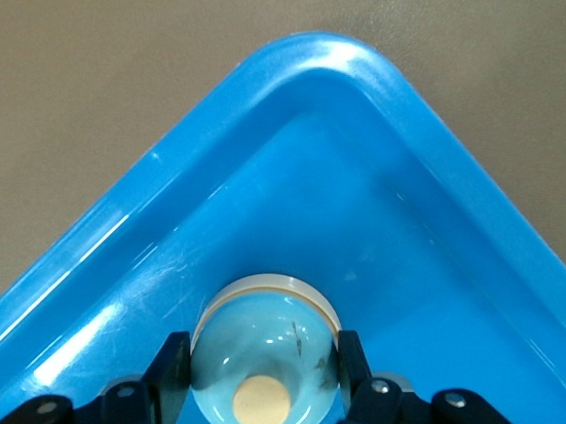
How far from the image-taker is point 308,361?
13.6 centimetres

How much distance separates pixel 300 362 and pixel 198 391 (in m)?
0.039

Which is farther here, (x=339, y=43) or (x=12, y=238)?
(x=12, y=238)

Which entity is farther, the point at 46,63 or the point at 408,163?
the point at 46,63

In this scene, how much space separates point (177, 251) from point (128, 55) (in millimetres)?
85

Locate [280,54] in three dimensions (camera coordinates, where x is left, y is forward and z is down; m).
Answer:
(0.001, 0.131, -0.052)

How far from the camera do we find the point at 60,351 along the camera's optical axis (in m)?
0.181

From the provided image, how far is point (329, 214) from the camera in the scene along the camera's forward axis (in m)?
0.168

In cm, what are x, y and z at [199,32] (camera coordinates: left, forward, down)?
(3.4, 16.3, -7.4)

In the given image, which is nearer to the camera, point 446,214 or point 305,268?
point 446,214

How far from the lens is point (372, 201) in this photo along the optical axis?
0.167 metres

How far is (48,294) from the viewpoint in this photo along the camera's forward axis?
144 millimetres

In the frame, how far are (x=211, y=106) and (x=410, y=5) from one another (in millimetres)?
93

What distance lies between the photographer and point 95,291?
0.546ft

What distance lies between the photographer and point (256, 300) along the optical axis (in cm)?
14.7

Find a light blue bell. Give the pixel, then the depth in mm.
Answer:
[266,352], 135 mm

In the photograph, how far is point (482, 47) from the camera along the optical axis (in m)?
0.160
